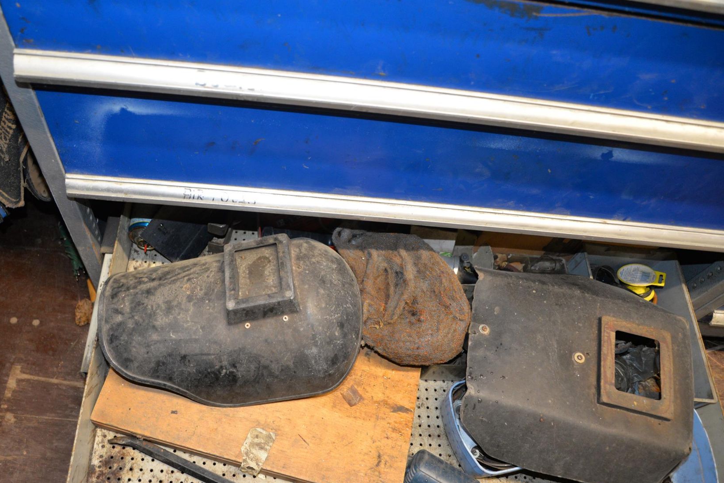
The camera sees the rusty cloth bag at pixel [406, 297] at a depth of 72.7 centimeters.
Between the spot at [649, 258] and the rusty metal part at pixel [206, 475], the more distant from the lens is the spot at [649, 258].
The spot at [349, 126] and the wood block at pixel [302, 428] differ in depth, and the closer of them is the spot at [349, 126].
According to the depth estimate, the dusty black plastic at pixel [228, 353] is 65.9 centimeters from the camera.
